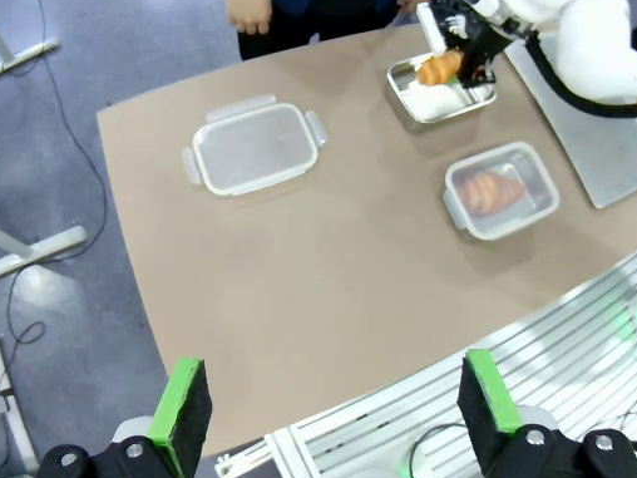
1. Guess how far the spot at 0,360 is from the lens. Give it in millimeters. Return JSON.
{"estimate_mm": 1351}
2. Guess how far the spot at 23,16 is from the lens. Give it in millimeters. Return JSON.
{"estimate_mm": 1780}
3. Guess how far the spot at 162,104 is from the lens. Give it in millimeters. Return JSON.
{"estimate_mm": 733}
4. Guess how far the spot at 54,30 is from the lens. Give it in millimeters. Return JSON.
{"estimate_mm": 1768}
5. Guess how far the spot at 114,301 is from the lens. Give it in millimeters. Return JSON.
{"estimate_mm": 1494}
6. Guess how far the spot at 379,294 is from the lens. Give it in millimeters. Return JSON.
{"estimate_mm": 679}
